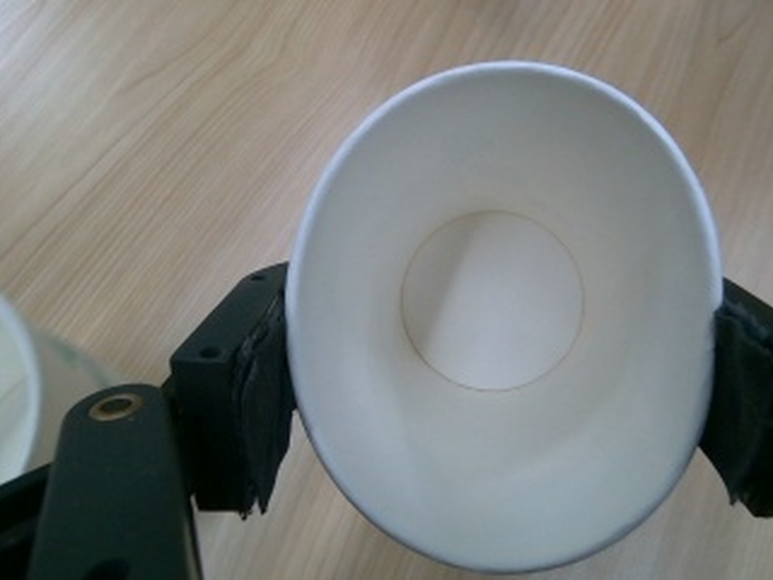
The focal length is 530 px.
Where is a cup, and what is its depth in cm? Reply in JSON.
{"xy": [493, 291], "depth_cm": 12.6}
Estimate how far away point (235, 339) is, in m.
0.07
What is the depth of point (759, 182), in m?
0.23
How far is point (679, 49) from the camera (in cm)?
25.2
